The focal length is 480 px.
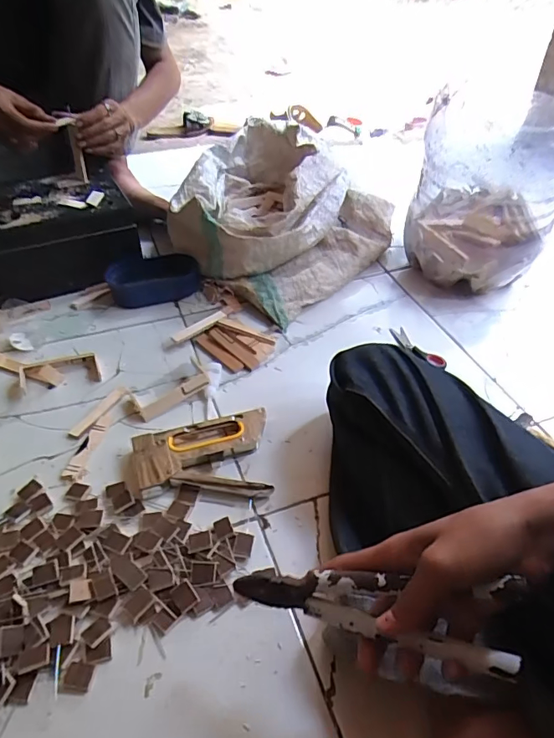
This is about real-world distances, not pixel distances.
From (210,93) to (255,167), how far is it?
4.285ft

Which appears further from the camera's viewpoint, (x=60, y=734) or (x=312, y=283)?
(x=312, y=283)

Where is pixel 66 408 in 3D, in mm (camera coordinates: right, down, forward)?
(-288, 54, 658)

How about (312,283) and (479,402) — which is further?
(312,283)

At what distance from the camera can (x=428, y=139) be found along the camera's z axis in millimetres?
742

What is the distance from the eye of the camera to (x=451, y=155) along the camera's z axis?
0.731 m

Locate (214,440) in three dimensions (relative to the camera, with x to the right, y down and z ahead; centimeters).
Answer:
(-7.8, 8.9, 60.1)

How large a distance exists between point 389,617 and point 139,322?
0.612 meters

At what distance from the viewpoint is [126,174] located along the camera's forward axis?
3.337ft

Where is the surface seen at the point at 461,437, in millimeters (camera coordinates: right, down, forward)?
(179, 66, 467)

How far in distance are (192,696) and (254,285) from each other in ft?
1.890

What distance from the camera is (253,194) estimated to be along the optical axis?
1.048 m

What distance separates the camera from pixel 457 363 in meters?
0.738

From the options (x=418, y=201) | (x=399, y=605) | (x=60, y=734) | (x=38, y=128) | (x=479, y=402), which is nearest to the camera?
(x=399, y=605)

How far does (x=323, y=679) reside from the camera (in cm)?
43.1

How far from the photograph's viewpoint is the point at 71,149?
0.818 meters

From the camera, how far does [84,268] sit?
82.6 centimetres

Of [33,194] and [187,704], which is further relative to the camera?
[33,194]

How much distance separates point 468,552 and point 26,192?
0.878 meters

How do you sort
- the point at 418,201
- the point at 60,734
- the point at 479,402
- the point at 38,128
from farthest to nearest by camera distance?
the point at 418,201, the point at 38,128, the point at 479,402, the point at 60,734

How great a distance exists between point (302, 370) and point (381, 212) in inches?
16.69

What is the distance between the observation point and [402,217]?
1.729 metres

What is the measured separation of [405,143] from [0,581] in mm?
1514
